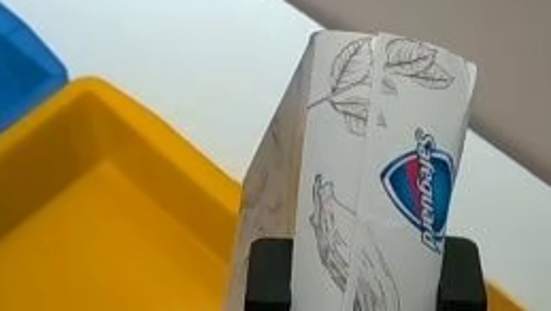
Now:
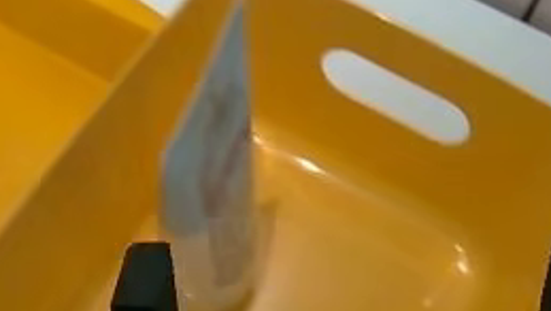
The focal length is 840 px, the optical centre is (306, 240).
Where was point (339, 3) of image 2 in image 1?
hidden
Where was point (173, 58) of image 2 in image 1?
hidden
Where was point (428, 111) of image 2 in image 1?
out of view
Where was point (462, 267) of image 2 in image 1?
out of view
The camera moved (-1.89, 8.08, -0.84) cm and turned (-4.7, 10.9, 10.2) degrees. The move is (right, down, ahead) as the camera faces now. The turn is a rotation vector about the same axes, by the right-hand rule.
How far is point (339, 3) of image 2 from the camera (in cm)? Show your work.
Match in image 1: hidden, so can't triangulate
Estimated depth: about 36.8 cm
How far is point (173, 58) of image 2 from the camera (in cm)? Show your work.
Match in image 1: hidden, so can't triangulate
Estimated depth: about 38.0 cm
